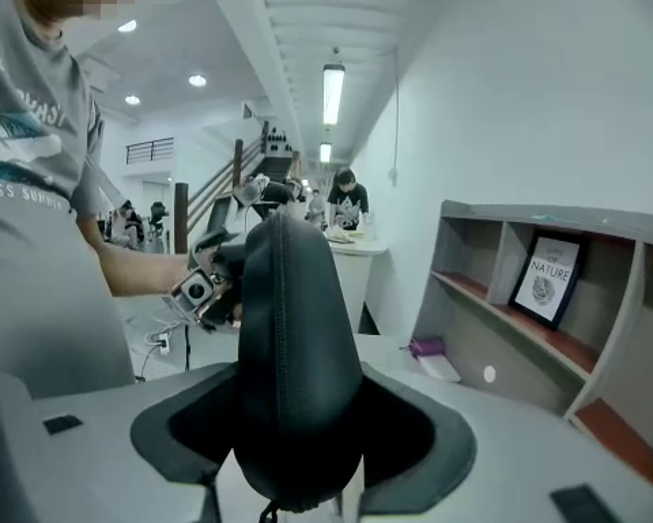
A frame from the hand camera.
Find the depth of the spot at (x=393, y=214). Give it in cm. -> 163.6 centimetres
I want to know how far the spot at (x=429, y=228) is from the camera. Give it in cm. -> 106.8 centimetres
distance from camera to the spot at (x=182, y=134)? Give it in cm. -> 245.2 centimetres
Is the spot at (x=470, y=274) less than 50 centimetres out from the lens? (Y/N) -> N
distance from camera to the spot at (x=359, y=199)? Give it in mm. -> 2263 millimetres
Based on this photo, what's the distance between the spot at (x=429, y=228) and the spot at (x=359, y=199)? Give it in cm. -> 131.1 centimetres
